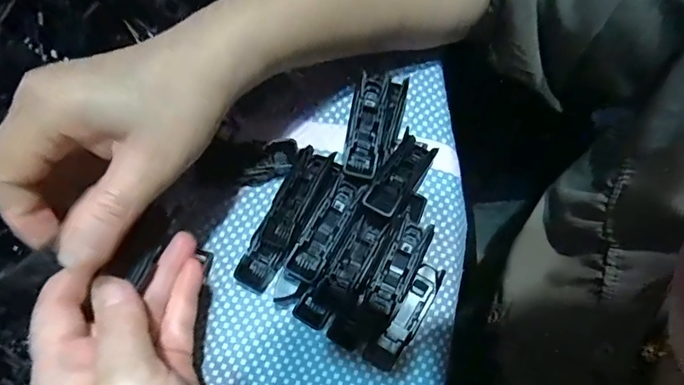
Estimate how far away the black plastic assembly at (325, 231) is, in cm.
24.9
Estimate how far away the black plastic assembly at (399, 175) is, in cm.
27.3
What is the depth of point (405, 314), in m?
0.257
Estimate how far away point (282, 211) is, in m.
0.259
